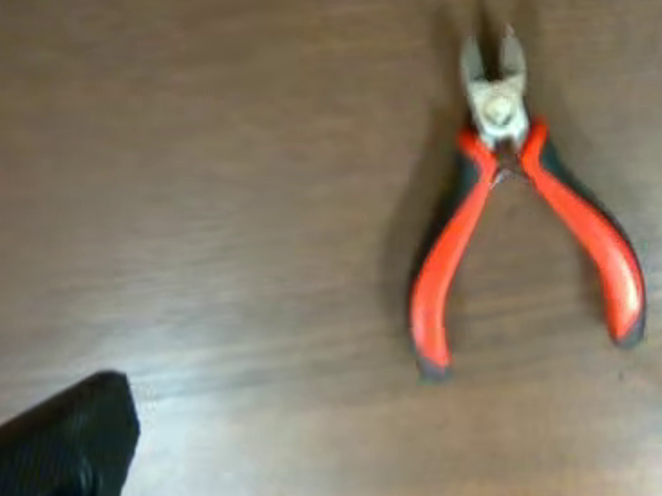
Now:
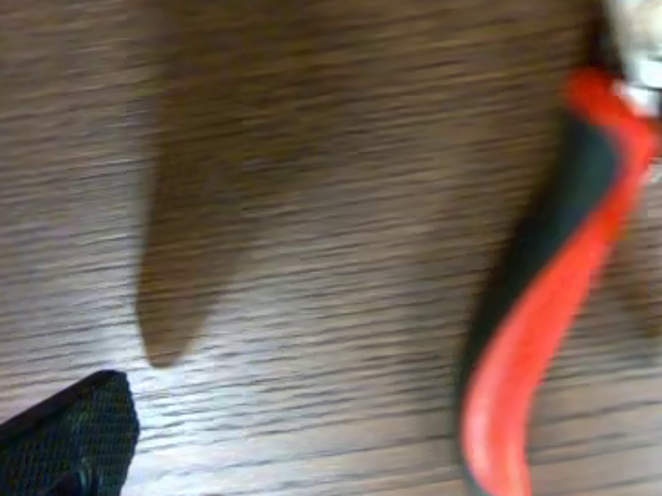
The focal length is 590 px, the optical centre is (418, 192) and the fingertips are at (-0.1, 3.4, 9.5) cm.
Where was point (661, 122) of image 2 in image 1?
[499, 154]
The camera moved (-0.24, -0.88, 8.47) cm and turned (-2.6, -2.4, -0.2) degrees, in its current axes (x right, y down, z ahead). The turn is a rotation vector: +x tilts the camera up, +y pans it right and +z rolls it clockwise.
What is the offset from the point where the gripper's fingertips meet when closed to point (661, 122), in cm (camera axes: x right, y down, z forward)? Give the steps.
Same point in image 1: (499, 154)
Lens distortion: small
Without the rotation = (499, 154) rotated by (2.6, 2.4, 0.2) degrees = (525, 127)
Shift in x = 525 - 661 = -136 px
Pixels from centre = 525 - 418 = 107 px
Depth = (focal length * move right - pixels from centre * move ahead) / shift = (590 * (-0.24) - 107 * 8.47) / (-136) = (-141.6 - 906.29) / (-136) = -1047.89 / (-136) = 7.7 cm
Right of the camera = (x - centre x) * depth / focal length = (661 - 418) * 7.7 / 590 = 3.2 cm
Down from the camera = (y - centre y) * depth / focal length = (122 - 192) * 7.7 / 590 = -0.9 cm
From the fingertips = (right, down, depth) - fingertips = (3.2, -0.9, 7.7) - (-0.1, 3.4, 9.5) = (3.3, -4.3, -1.8) cm
If I closed now, would that point be between the fingertips? no
